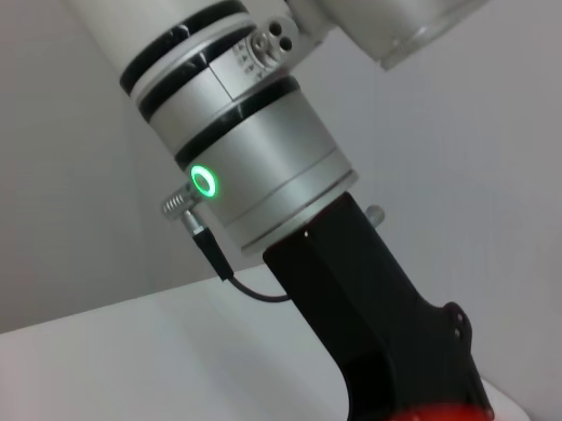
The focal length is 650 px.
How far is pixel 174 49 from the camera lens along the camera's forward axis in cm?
26.1

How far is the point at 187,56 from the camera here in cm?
26.1

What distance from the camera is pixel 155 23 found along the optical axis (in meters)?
0.259

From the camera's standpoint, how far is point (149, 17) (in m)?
0.259

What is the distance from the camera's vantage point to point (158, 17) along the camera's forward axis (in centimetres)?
25.9
